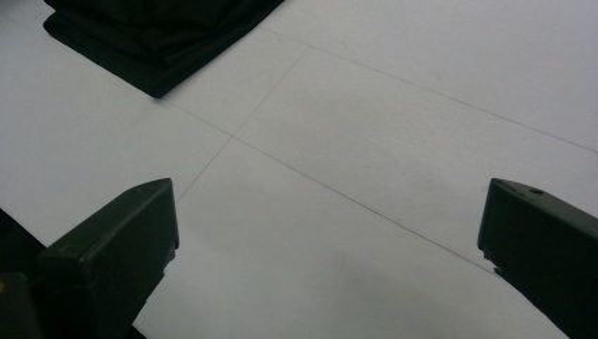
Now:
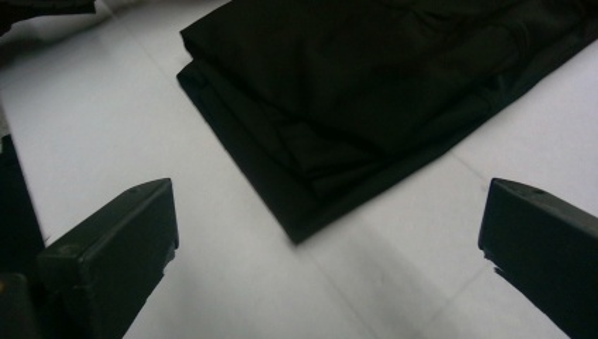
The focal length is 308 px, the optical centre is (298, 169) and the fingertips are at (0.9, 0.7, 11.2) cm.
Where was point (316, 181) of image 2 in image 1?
[167, 57]
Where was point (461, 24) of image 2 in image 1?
out of view
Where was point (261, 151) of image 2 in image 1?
[126, 56]
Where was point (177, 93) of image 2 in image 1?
[48, 40]
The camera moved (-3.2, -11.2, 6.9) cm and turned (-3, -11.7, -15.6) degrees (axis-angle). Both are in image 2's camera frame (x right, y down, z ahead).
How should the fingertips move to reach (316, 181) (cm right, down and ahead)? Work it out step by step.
Same point in image 1: (167, 57)
Lens distortion: small
With the camera's turn undone = (167, 57) rotated by (3, 11.7, 15.6) degrees = (269, 23)
Parallax in y = 23 - 181 = -158 px
Pixels from centre = 23 - 169 = -146 px
Depth = (focal length * move down - pixels from centre * move ahead) / parallax = (308 * (-11.2) - (-146) * 6.9) / (-158) = (-3449.6 - (-1007.4)) / (-158) = -2442.2 / (-158) = 15.5 cm
Right of the camera = (x - centre x) * depth / focal length = (316 - 298) * 15.5 / 308 = 0.9 cm
Down from the camera = (y - centre y) * depth / focal length = (181 - 169) * 15.5 / 308 = 0.6 cm
From the fingertips = (right, down, depth) - fingertips = (0.9, 0.6, 15.5) - (0.9, 0.7, 11.2) = (0.0, -0.1, 4.3) cm
Between the fingers? no
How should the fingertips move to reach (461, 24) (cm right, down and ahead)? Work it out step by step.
Same point in image 1: out of view, so can't triangulate
Depth: about 18.5 cm
Right of the camera = (x - centre x) * depth / focal length = (461 - 298) * 18.5 / 308 = 9.8 cm
Down from the camera = (y - centre y) * depth / focal length = (24 - 169) * 18.5 / 308 = -8.7 cm
From the fingertips = (right, down, depth) - fingertips = (9.8, -8.7, 18.5) - (0.9, 0.7, 11.2) = (8.9, -9.4, 7.3) cm
Between the fingers? no
